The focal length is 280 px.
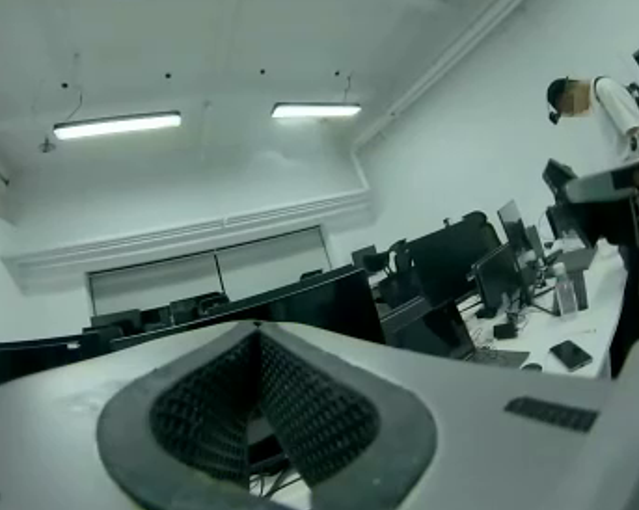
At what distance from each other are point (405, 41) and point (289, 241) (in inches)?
135.32

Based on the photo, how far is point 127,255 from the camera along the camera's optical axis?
2.996 metres

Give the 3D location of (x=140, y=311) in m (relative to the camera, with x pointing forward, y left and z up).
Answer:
(3.213, 2.239, -0.834)

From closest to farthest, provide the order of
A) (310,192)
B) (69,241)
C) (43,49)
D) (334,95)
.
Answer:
(43,49)
(69,241)
(334,95)
(310,192)

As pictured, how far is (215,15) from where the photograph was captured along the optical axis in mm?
1775

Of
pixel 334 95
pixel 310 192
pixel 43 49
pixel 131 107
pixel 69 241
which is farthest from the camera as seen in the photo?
pixel 310 192

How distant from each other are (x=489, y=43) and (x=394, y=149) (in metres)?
2.019

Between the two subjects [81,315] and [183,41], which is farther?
[81,315]

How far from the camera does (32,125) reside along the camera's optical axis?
184.5cm

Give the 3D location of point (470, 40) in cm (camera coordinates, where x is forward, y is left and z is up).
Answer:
(257.0, -190.5, 234.8)

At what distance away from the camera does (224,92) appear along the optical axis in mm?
2684

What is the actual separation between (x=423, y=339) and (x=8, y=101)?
12.391 feet

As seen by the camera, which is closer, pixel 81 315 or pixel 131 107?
pixel 131 107

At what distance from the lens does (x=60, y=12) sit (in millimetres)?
1029

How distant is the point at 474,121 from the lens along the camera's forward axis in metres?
3.162

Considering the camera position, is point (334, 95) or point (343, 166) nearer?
point (334, 95)

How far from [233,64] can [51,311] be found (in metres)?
3.826

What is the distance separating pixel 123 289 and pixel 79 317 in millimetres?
709

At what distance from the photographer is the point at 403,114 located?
387.3 cm

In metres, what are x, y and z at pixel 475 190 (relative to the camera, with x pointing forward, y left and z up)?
(3.475, -2.048, 0.744)

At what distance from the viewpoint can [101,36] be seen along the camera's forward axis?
4.682 ft

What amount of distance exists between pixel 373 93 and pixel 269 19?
2.314m

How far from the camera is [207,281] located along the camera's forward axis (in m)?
3.931
